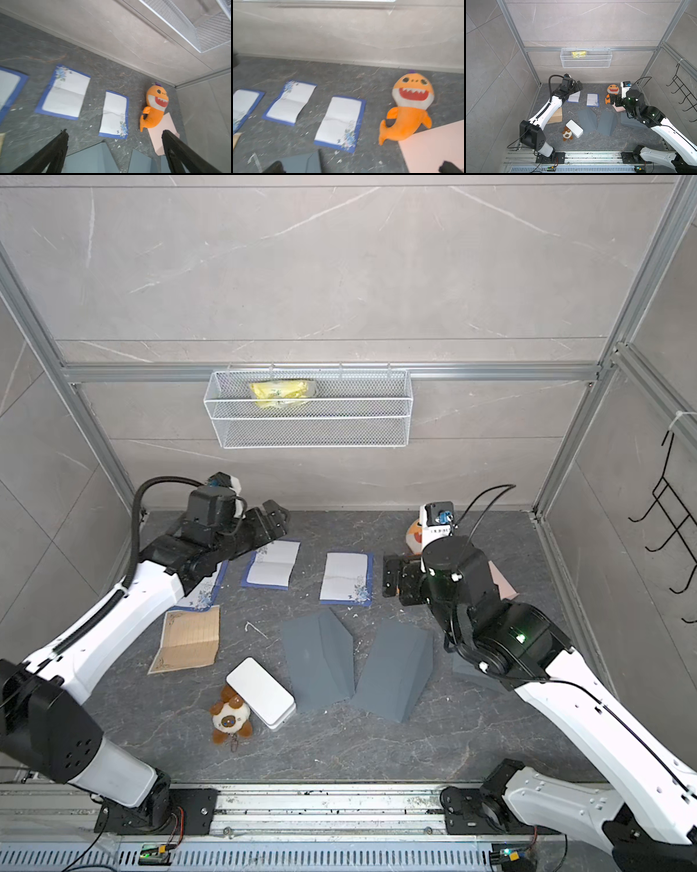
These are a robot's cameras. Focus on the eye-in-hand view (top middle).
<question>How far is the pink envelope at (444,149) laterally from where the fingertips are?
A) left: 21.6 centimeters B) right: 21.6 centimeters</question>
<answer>B) right: 21.6 centimeters</answer>
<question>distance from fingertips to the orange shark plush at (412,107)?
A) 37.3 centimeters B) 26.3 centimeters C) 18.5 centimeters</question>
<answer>A) 37.3 centimeters</answer>
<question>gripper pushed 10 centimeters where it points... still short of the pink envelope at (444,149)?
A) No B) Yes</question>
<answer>B) Yes</answer>
